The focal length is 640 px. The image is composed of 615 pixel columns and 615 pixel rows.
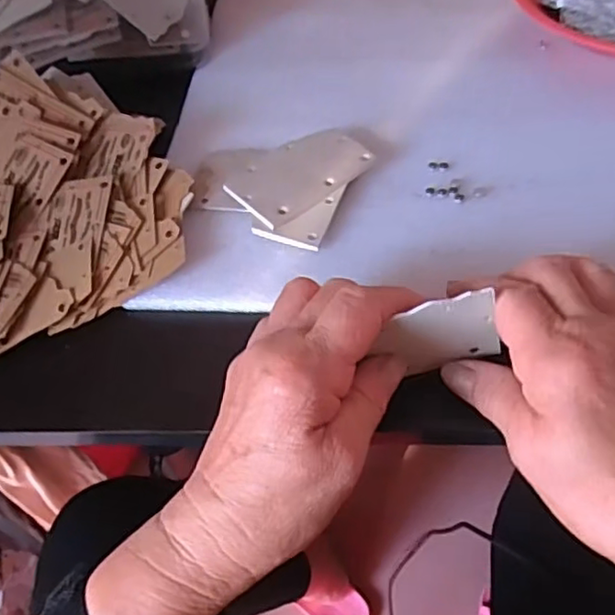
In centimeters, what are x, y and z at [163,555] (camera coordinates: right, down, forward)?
(-5.5, 9.5, 24.4)

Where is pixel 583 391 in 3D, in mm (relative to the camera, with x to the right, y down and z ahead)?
(104, 32, 240)

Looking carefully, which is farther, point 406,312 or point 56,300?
point 56,300

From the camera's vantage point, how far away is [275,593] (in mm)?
803

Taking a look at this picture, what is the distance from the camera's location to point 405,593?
82.8 centimetres

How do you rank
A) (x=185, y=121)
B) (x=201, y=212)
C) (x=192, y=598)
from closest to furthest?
(x=192, y=598)
(x=201, y=212)
(x=185, y=121)

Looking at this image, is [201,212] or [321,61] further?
[321,61]

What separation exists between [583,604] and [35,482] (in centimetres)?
48.2

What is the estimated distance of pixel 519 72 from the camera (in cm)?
45.2

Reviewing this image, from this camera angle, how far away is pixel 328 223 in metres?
0.375

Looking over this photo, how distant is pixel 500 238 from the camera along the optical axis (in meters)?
0.361

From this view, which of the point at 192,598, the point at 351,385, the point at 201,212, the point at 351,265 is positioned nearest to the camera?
the point at 192,598

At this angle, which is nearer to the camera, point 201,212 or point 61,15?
point 201,212

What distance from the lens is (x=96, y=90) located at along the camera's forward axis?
0.471 meters

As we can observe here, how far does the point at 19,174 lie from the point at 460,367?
0.300m

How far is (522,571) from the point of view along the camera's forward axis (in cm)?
46.7

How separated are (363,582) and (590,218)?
756mm

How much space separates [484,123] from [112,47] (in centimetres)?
28.0

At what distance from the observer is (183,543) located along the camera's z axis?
24.6 centimetres

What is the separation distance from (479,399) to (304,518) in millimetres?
100

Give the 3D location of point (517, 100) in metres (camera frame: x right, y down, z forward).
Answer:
(0.143, -0.141, 0.434)

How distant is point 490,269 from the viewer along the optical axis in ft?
1.139

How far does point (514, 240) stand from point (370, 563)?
737 mm
